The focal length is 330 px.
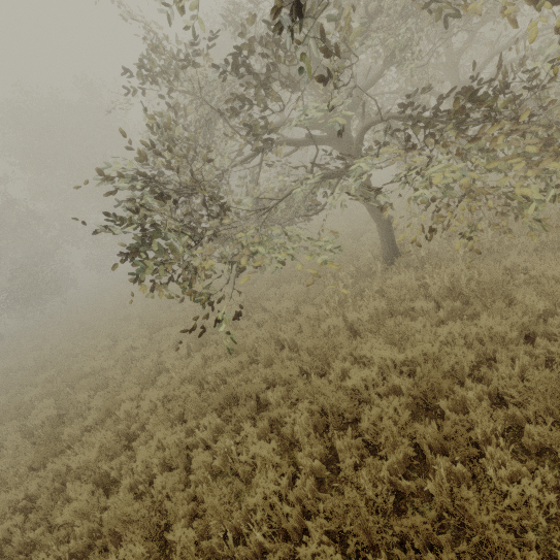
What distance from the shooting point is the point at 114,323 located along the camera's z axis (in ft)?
53.9

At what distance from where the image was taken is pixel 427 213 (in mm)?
12232

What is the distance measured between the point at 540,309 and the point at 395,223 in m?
2.59

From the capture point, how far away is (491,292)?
6.73m

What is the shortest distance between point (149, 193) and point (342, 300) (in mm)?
5720

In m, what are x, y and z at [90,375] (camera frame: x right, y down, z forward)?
(-6.58, 3.33, 11.02)

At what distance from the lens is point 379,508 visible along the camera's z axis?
373 centimetres

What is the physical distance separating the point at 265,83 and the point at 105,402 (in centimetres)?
793

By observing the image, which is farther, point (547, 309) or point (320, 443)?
point (547, 309)

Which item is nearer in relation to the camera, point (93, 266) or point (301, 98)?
point (301, 98)

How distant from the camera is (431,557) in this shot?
3084mm

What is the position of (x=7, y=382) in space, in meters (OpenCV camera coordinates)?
(-11.70, 4.39, 13.47)

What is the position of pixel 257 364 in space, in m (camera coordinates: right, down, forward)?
(-0.59, 2.13, 8.23)

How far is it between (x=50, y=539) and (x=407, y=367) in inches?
249

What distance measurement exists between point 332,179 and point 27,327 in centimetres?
3075

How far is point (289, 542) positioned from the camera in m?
3.93

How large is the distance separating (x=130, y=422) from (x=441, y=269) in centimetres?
802

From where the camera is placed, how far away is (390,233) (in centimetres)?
978

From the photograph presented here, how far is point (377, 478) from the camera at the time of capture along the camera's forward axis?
13.3 feet

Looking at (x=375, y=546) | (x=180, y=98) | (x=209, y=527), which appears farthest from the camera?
(x=180, y=98)

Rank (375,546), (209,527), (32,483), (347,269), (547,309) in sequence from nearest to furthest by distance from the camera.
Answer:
1. (375,546)
2. (209,527)
3. (547,309)
4. (32,483)
5. (347,269)

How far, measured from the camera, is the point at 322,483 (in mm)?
4592

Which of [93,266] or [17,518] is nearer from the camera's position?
[17,518]
